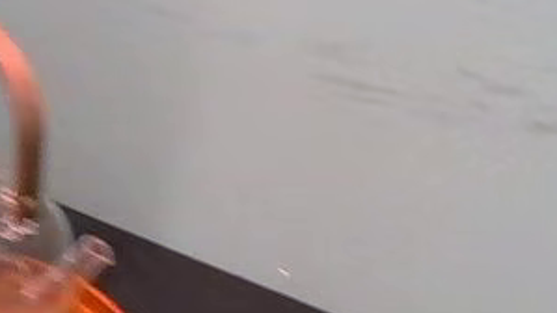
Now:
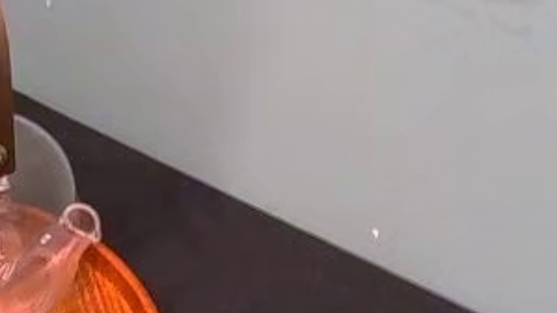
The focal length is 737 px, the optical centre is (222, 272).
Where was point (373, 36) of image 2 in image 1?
[278, 124]
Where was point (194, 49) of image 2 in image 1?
[136, 133]
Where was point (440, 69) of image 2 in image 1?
[328, 148]
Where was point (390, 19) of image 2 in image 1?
[290, 112]
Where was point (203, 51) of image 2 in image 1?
[144, 134]
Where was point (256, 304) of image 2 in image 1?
out of view
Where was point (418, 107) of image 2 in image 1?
[313, 175]
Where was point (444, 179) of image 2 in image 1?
[334, 228]
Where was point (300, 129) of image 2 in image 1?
[223, 194]
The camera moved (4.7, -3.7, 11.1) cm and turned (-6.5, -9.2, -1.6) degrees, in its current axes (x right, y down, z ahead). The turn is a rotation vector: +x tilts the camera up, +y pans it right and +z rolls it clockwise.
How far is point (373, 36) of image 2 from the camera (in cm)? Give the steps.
Same point in image 1: (278, 124)
Lens distortion: small
Corrected for the turn = (278, 124) rotated by (6.5, 9.2, 1.6) degrees = (409, 33)
Parallax in x = 409 - 373 = 36 px
Pixels from centre = 409 - 222 = 187 px
Depth = (focal length · move right - pixels from centre · move ahead) / parallax = (737 · 4.7 - 187 · 11.1) / 36 = (3463.9 - 2075.7) / 36 = 1388.2 / 36 = 38.6 cm
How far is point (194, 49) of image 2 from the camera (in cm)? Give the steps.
Same point in image 1: (136, 133)
Lens distortion: small
Corrected for the turn = (136, 133) rotated by (6.5, 9.2, 1.6) degrees = (259, 44)
Parallax in x = 259 - 194 = 65 px
Pixels from centre = 259 - 222 = 37 px
Depth = (focal length · move right - pixels from centre · move ahead) / parallax = (737 · 4.7 - 37 · 11.1) / 65 = (3463.9 - 410.7) / 65 = 3053.2 / 65 = 47.0 cm
